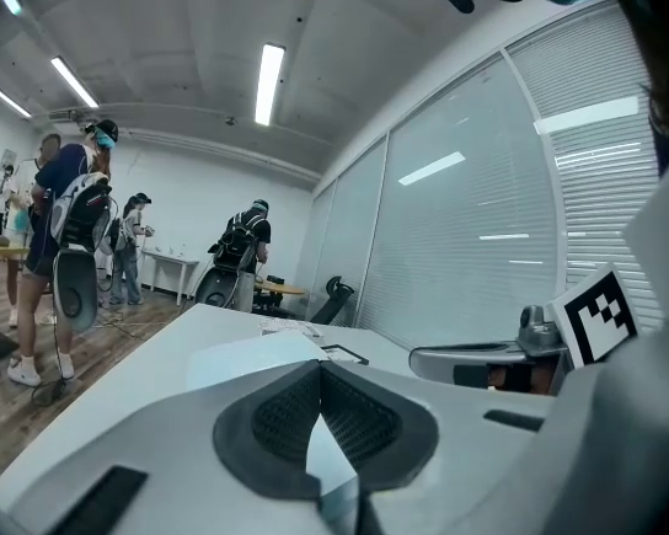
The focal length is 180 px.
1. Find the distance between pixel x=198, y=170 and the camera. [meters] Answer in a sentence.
Pixel x=198, y=170 sits about 2.73 meters away.
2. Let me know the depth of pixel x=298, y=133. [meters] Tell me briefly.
Around 2.40 meters.
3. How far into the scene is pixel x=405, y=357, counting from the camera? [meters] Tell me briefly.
Approximately 0.75 meters.
